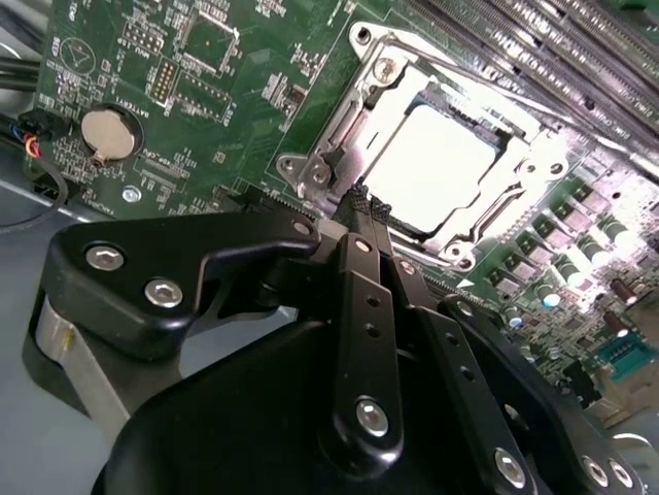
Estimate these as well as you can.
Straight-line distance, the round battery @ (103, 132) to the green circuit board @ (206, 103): 1.6 inches.
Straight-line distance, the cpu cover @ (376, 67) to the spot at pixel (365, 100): 0.5 inches.
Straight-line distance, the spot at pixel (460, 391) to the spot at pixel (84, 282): 2.7 inches.
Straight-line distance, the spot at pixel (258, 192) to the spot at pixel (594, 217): 5.7 inches.
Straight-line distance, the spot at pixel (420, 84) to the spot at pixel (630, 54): 2.9 inches.
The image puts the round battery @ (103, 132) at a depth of 6.1 inches.
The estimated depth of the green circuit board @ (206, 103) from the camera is 6.1 inches.
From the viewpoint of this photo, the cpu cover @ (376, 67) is 5.5 inches away.
